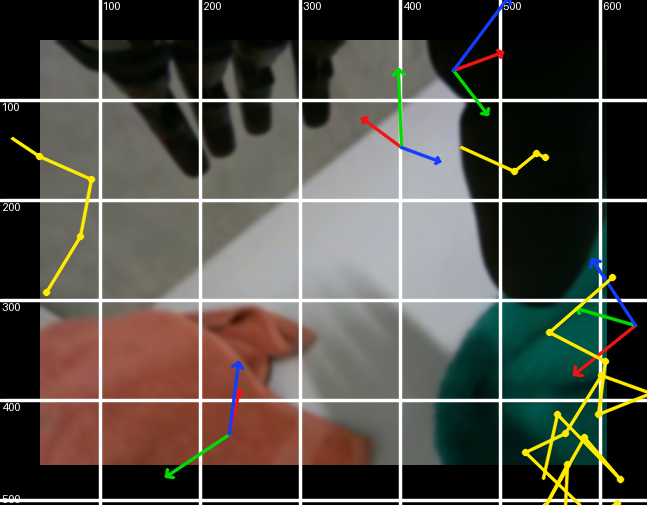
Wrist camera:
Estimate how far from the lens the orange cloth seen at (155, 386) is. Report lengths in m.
0.264 m.
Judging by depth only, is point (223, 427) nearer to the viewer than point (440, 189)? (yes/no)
Yes.
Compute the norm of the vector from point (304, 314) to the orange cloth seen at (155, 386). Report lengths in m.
0.146 m.
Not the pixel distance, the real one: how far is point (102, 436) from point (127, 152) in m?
0.428 m.
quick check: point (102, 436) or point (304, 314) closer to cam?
Point (102, 436).
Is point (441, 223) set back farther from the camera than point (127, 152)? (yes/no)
No.
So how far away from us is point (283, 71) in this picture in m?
0.562 m.
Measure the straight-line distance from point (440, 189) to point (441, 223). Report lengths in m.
0.061 m.
